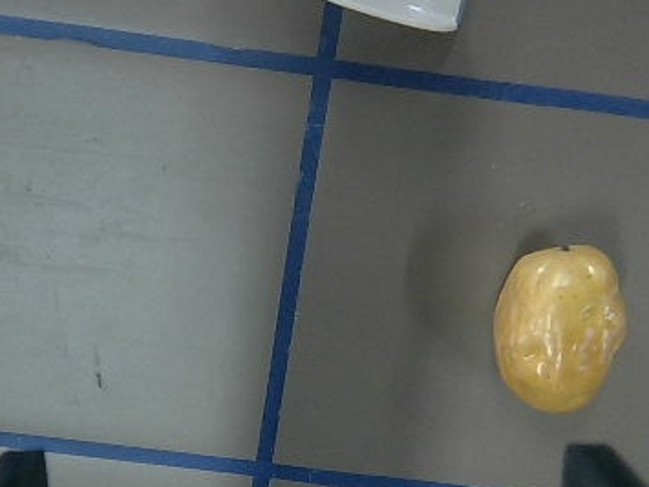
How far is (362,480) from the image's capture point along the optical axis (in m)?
0.511

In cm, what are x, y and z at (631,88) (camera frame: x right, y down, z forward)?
(16.1, -8.1, 46.8)

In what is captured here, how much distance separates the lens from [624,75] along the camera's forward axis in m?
0.466

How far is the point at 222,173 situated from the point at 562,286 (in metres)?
0.185

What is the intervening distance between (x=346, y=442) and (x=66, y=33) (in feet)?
0.913

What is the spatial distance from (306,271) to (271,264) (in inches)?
0.78

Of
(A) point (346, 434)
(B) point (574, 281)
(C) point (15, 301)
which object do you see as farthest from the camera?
(A) point (346, 434)

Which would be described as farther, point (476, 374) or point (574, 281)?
point (476, 374)

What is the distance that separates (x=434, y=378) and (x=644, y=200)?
150 mm

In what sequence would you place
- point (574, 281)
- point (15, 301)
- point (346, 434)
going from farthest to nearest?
point (346, 434) > point (15, 301) > point (574, 281)

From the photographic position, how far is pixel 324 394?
49.7cm

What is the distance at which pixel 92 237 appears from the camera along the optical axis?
466mm

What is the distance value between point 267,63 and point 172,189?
0.085 meters

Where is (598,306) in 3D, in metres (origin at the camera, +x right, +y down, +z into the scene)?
(0.135, 0.031, 0.438)

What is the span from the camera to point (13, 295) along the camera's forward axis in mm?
471

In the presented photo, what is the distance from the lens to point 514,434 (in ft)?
1.675

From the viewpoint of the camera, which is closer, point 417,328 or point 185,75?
point 185,75

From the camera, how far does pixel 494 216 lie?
479 mm

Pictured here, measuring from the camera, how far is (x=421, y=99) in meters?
0.461

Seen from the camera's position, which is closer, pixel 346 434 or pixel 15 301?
pixel 15 301

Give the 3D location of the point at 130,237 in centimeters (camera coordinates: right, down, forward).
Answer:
(-10.8, -0.4, 46.8)

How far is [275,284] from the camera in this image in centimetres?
47.9

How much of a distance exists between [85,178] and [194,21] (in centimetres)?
10.3
